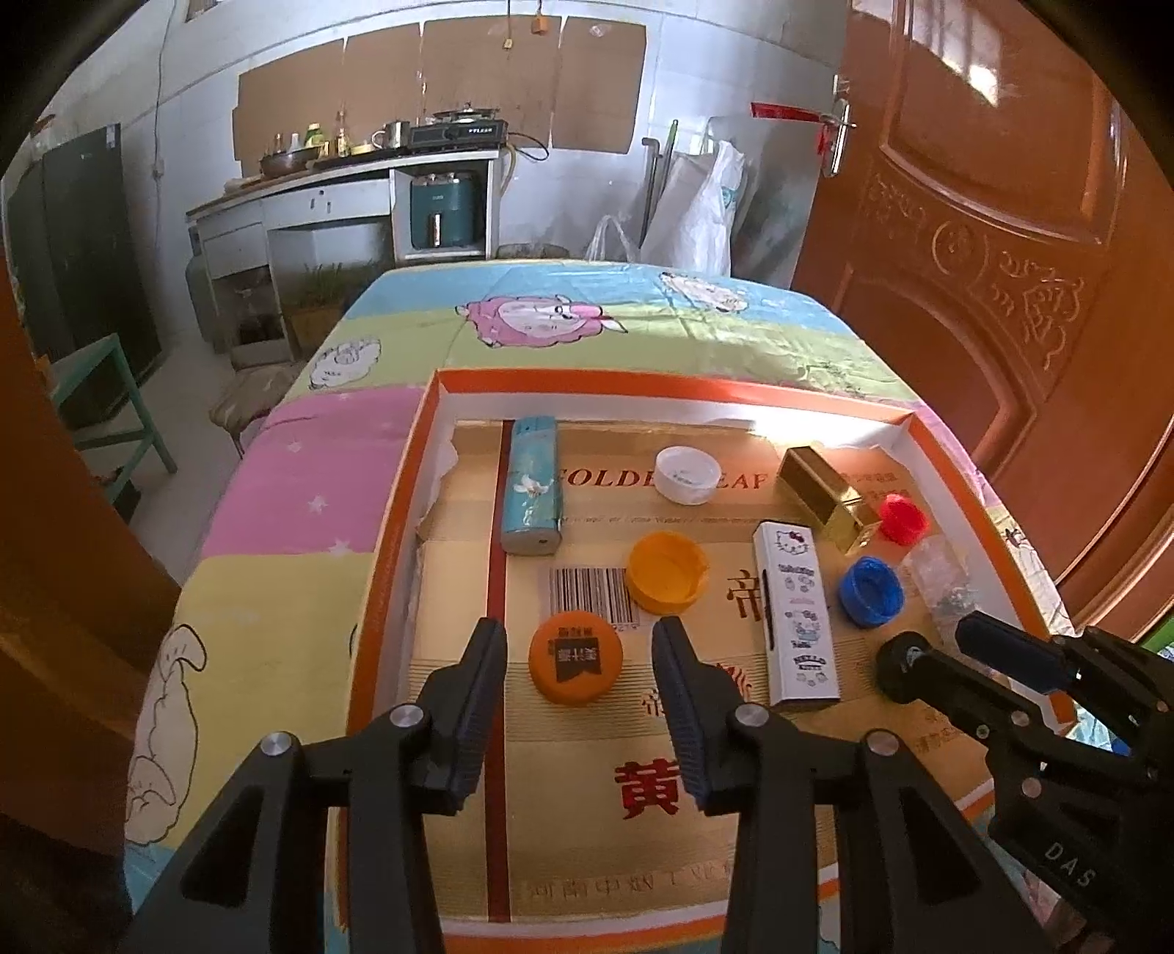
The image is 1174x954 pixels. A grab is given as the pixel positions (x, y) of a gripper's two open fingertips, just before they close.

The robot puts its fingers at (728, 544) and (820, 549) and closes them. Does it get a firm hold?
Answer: Yes

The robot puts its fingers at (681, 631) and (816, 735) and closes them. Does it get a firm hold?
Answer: No

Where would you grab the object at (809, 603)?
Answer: [[731, 575], [851, 669]]

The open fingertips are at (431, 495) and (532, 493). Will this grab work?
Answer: No

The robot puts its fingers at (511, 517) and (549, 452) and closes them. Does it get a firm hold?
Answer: No

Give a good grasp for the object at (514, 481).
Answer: [[483, 479], [582, 481]]

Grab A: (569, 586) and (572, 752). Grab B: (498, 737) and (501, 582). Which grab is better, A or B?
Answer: A

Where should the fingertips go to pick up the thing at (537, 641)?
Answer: [[497, 647], [649, 675]]

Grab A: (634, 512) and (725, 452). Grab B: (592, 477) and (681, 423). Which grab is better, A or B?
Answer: A

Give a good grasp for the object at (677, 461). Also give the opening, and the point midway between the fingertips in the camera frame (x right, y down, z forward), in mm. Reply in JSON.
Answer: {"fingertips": [[631, 462], [736, 499]], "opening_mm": 52, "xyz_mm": [47, -15, 206]}

